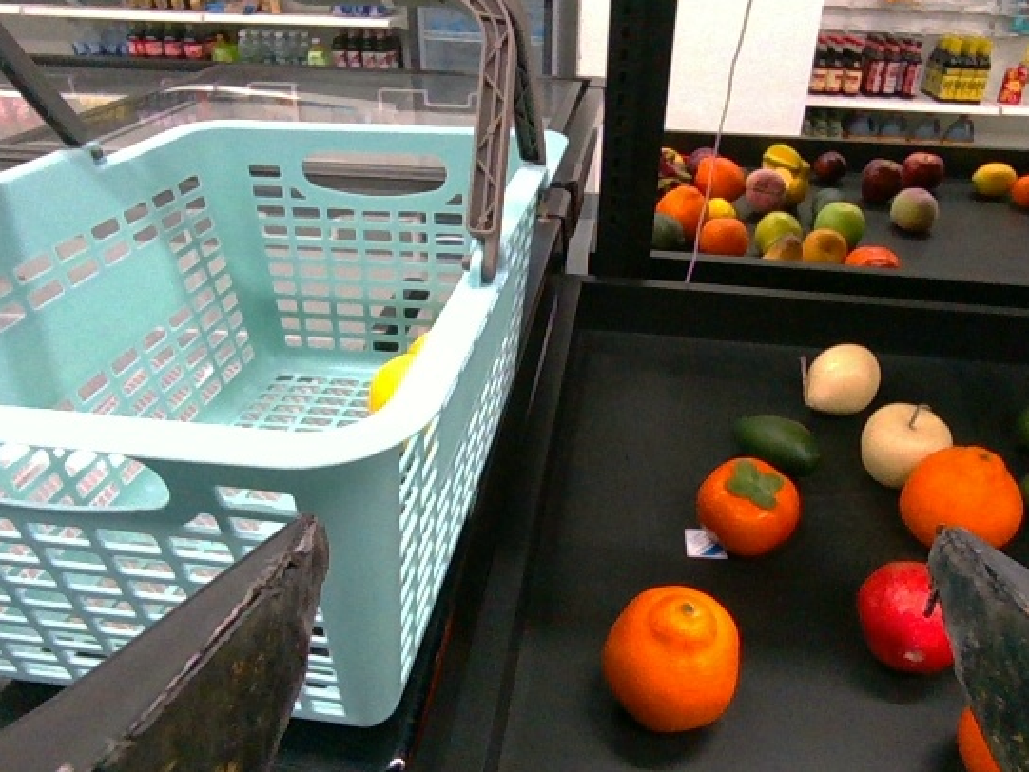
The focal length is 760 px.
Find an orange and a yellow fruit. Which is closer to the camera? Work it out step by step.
Orange: at (672, 643), depth ≈ 48.3 cm
Yellow fruit: at (993, 179), depth ≈ 154.5 cm
Compare the depths: 48.3 < 154.5
Closer to the camera: orange
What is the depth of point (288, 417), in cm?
54.8
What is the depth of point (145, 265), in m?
0.47
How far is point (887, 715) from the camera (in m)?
0.53
